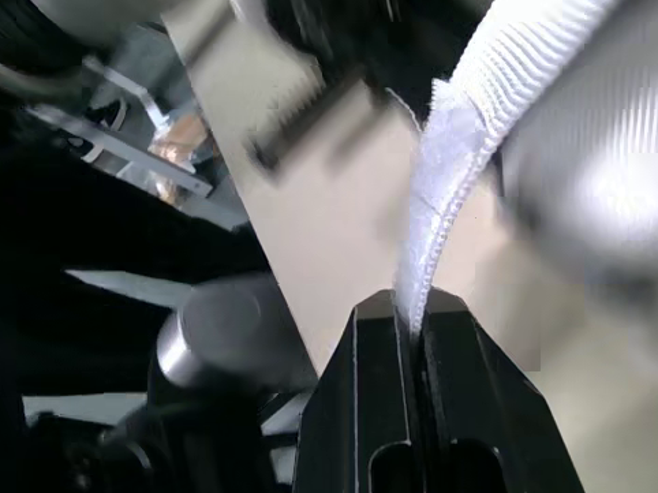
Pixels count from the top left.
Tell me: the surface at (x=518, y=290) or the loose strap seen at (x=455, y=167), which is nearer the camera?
The loose strap seen at (x=455, y=167).
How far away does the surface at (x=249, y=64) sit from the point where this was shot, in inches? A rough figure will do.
Approx. 11 in.
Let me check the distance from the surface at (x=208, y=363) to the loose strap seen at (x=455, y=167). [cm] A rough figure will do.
Approx. 33 cm.
